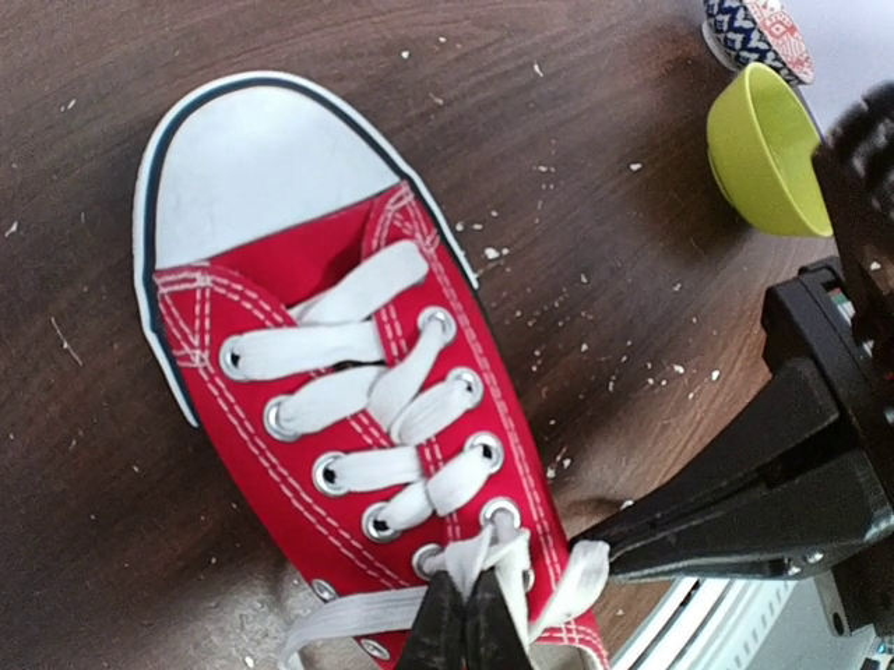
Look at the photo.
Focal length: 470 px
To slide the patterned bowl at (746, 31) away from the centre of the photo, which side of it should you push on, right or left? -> left
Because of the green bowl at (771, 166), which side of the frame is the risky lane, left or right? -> right
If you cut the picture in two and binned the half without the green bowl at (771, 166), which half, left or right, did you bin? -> left
